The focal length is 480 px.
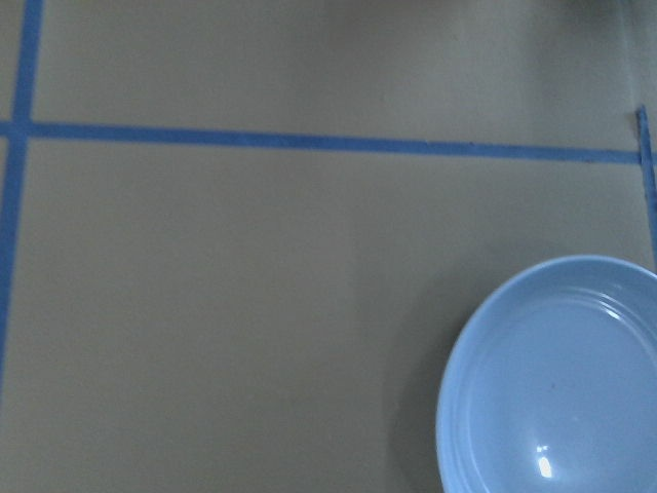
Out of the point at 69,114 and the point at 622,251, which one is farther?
the point at 622,251

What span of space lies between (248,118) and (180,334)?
0.126m

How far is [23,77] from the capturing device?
0.842 ft

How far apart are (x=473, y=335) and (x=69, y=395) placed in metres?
0.214

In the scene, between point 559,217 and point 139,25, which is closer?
point 139,25

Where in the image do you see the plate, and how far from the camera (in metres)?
[554,380], 0.287 metres

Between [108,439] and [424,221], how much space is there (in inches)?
8.16

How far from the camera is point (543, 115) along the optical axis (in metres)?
0.316

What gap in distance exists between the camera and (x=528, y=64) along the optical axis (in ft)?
1.050

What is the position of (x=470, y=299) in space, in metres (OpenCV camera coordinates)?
(0.086, 0.030, 0.289)

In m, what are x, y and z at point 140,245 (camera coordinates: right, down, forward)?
(-0.099, -0.002, 0.251)

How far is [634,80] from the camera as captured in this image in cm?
33.8

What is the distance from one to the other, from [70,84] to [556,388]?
0.327 m

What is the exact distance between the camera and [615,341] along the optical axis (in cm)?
29.9

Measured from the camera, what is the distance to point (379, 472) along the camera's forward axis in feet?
0.860

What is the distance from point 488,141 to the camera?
30.5 centimetres

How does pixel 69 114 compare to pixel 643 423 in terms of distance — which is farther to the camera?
pixel 643 423

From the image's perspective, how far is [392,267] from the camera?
28.0 cm
